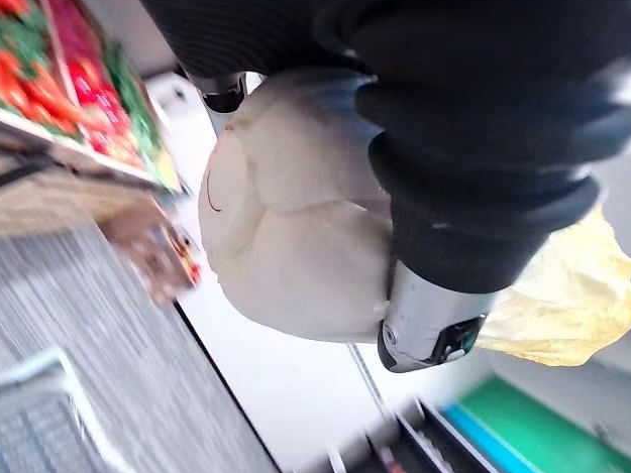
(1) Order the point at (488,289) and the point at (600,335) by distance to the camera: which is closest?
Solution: point at (488,289)
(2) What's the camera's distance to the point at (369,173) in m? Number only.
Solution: 0.084
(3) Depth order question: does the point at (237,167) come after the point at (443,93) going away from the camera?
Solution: Yes
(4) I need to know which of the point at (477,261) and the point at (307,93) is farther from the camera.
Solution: point at (307,93)
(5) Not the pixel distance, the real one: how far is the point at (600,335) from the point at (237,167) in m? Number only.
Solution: 0.166
